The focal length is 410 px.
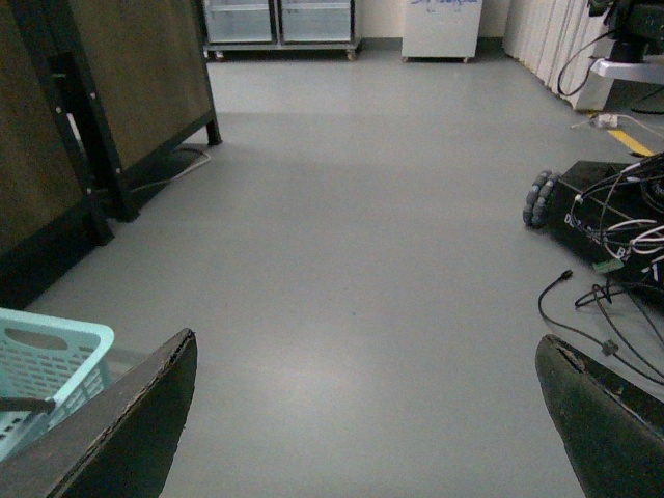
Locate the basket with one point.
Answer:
(48, 363)

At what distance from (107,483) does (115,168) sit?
1.246 metres

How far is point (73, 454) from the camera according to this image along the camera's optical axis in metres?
0.062

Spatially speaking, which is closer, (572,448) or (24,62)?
(572,448)

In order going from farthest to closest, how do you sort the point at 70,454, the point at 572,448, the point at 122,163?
the point at 122,163, the point at 572,448, the point at 70,454

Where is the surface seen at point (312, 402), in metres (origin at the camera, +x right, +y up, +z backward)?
(-0.033, -0.252, -0.701)

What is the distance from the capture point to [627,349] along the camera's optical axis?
76.7cm

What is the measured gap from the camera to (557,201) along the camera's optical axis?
40.72 inches

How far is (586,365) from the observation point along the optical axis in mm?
84

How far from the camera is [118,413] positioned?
70 mm

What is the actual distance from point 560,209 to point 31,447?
3.788 feet

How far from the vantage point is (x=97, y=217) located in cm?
110.7

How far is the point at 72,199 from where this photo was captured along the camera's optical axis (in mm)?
1010

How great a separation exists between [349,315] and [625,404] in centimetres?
80.7

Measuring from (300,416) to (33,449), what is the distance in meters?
0.662

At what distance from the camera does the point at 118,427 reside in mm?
68

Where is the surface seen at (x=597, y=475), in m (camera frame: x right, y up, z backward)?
(0.052, -0.043, -0.080)
